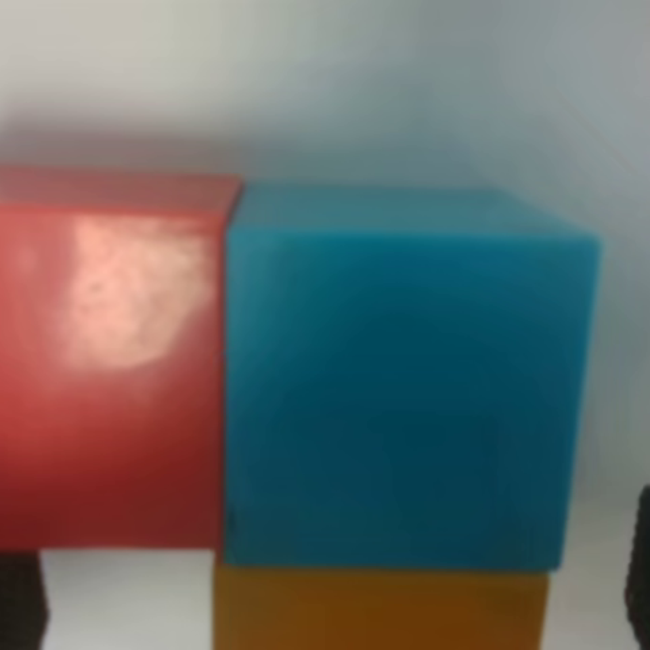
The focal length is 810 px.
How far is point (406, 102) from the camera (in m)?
0.123
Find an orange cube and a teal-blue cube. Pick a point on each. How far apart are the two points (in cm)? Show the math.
Orange cube: at (378, 611), depth ~ 10.5 cm
Teal-blue cube: at (398, 381), depth ~ 9.4 cm
Offset across the image ~ 3.0 cm
Depth offset = 10.5 - 9.4 = 1.1 cm
Straight-line distance = sqrt(offset across the image**2 + depth offset**2) = sqrt(3.0**2 + 1.1**2) = 3.2 cm
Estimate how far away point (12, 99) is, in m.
0.124
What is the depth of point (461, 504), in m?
0.098
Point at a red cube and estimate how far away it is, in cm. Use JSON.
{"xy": [46, 358], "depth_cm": 9.5}
